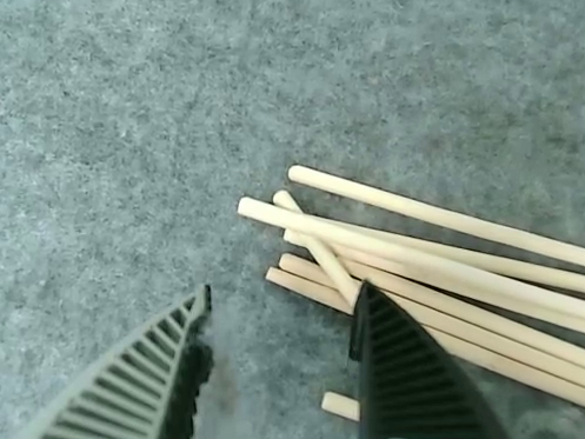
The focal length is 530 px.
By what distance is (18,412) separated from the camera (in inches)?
5.91

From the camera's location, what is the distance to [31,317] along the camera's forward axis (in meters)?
0.153

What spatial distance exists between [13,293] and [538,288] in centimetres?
14.8

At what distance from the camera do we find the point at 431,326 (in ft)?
0.494

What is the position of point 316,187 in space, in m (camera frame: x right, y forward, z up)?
(0.007, 0.158, 0.009)

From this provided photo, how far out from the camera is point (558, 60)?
16.9 centimetres

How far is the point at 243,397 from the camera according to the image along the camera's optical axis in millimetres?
154

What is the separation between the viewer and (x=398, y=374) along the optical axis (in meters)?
0.100

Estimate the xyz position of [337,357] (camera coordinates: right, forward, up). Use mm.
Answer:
(13, 157, -40)

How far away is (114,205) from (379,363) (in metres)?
0.093

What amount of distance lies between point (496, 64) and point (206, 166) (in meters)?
0.093

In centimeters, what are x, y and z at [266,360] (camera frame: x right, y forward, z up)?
(-0.8, 15.5, -4.1)

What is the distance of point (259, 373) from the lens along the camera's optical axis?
0.155 m

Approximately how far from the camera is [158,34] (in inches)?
6.37

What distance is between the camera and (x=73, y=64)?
6.28 inches

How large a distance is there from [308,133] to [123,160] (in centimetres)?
5.6

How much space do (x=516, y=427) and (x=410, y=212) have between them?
6.7 cm

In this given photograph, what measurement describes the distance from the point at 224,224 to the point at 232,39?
0.056 metres
